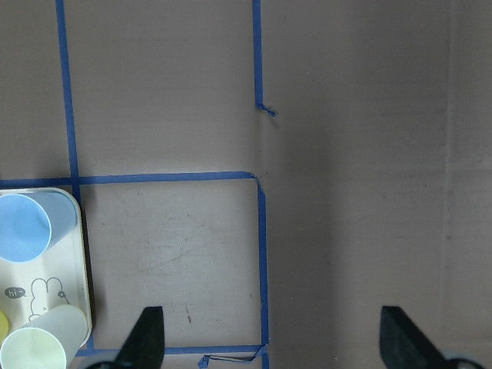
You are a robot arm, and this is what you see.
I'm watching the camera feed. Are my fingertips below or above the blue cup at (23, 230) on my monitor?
below
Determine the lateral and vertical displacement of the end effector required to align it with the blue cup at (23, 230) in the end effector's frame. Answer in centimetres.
left by 28.9 centimetres, then down by 2.8 centimetres
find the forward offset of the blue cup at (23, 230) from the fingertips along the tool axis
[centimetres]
27.1 centimetres
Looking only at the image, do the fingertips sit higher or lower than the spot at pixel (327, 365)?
higher
